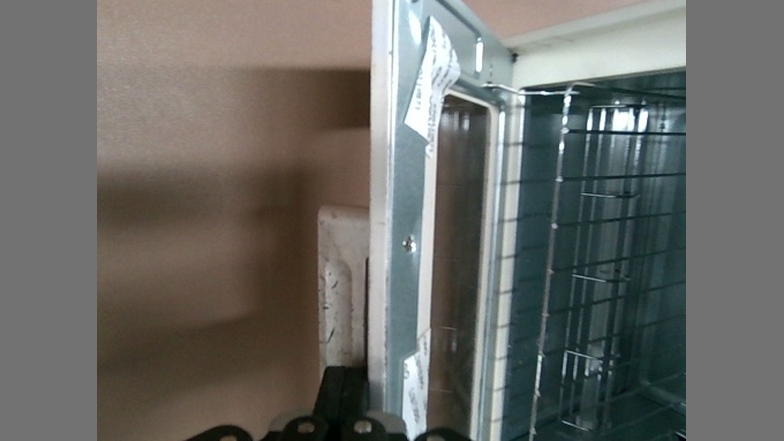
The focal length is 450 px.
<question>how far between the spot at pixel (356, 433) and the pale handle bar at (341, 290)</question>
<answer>They're about 0.060m apart.</answer>
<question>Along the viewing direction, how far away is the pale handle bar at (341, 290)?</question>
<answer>Roughly 0.156m from the viewpoint.</answer>
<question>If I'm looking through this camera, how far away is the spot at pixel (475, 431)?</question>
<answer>0.305m, roughly.</answer>
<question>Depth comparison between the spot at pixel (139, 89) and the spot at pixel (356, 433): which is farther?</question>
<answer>The more distant is the spot at pixel (139, 89).</answer>
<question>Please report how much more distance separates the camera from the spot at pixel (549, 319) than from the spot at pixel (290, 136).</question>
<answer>About 0.079m.</answer>
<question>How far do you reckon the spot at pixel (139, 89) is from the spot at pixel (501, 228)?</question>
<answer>Just about 0.208m.</answer>
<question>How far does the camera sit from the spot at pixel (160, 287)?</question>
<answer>0.219m or so.</answer>
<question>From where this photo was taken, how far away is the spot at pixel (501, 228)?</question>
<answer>Its depth is about 0.276m.</answer>
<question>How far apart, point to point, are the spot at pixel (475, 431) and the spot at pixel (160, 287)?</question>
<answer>Looks like 0.225m.</answer>
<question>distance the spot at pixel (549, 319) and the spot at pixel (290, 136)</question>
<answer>That's roughly 0.220m.</answer>
